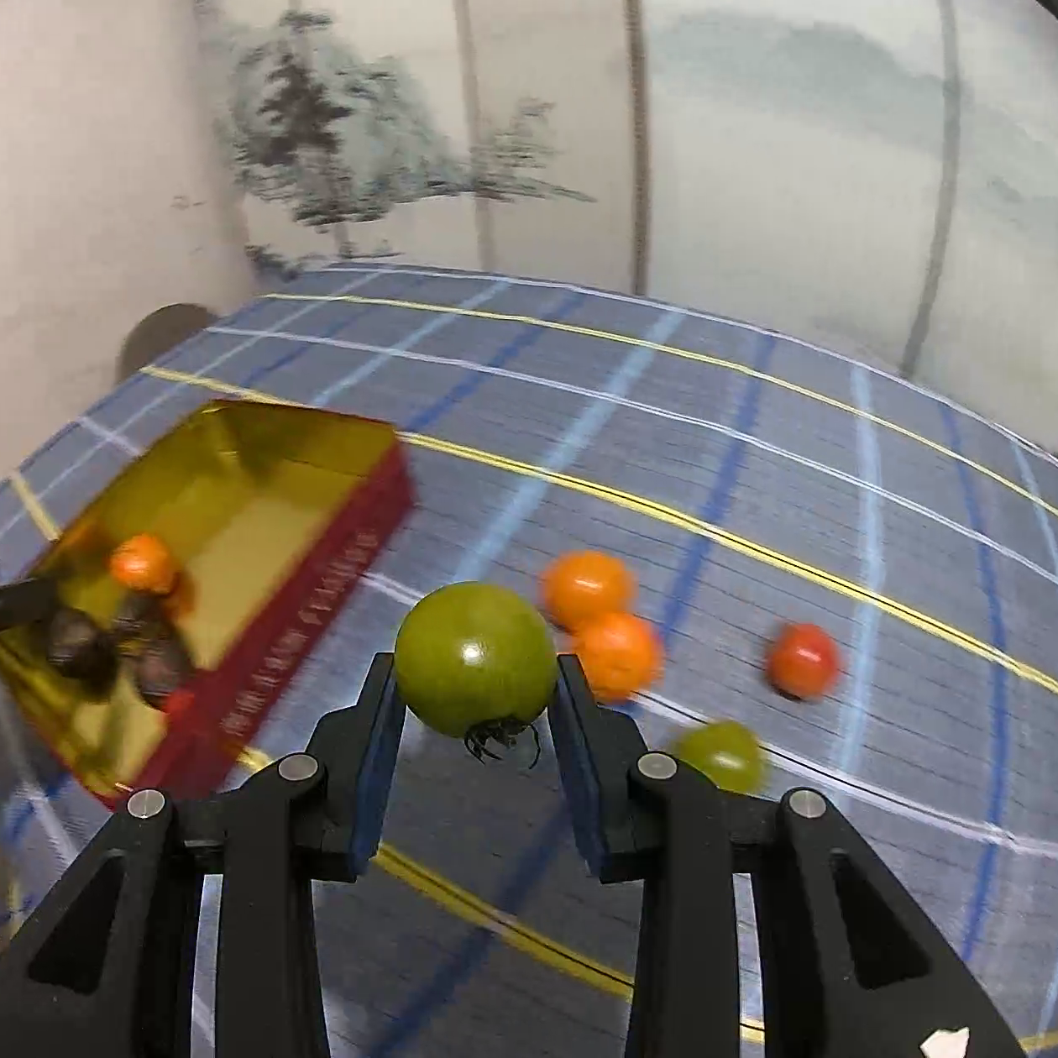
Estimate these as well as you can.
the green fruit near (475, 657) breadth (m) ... 0.03
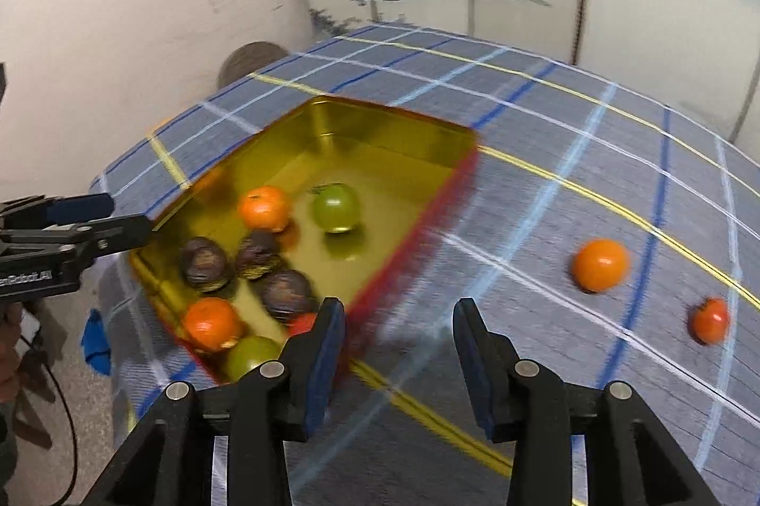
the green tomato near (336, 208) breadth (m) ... 0.03
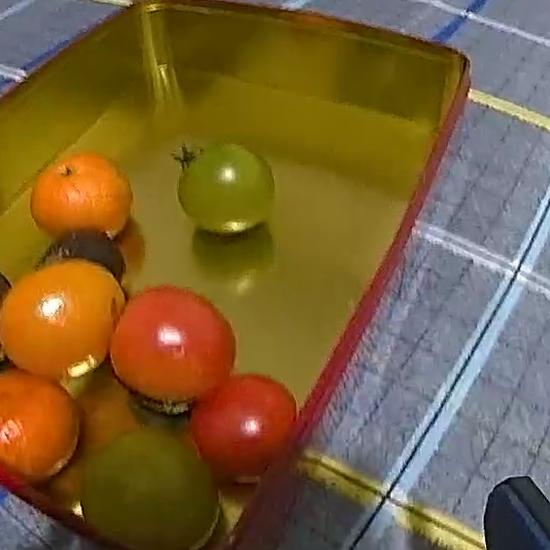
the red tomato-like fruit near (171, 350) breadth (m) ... 0.03
